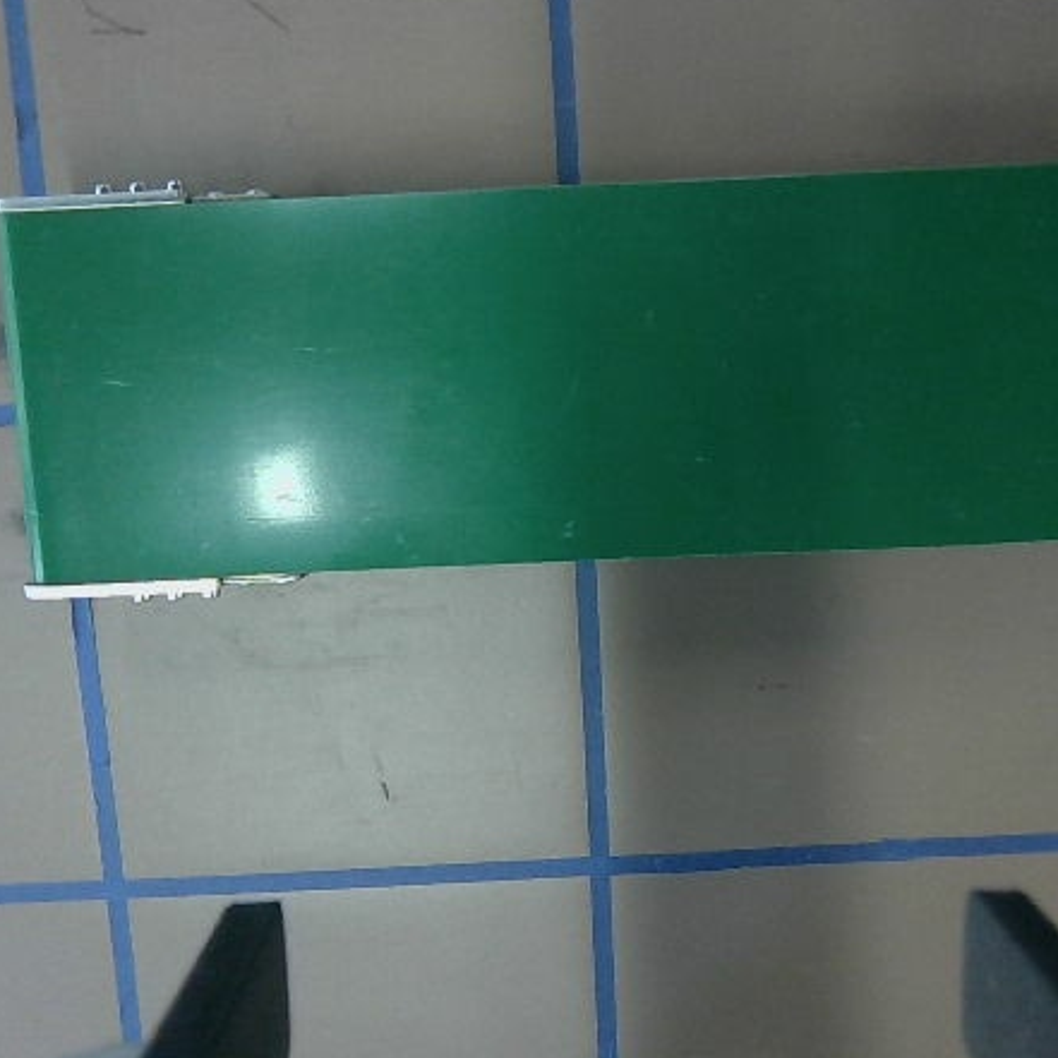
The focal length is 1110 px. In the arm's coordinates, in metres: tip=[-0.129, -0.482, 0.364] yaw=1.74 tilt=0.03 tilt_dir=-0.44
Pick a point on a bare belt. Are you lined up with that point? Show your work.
Bare belt: pixel (716, 351)
Going straight down, the gripper lands at: (574, 569)
Gap right in the picture ≈ 0.056 m
Gap up in the picture ≈ 0.087 m
Picture right, in the arm's axes = (cos(yaw), sin(yaw)) = (cos(1.74), sin(1.74)) = (-0.168, 0.986)
Picture up, in the arm's axes = (-sin(yaw), cos(yaw)) = (-0.986, -0.168)
Move = gap right · picture right + gap up · picture up = 0.056 · (-0.168, 0.986) + 0.087 · (-0.986, -0.168) = (-0.095, 0.041) m
Goal = tip + move = (-0.129, -0.482) + (-0.095, 0.041) = (-0.224, -0.441) m
Distance to move = √((-0.095)² + 0.041²) = 0.103 m
Lined up (within 0.02 m)? 0.103 ≥ 0.02, so no
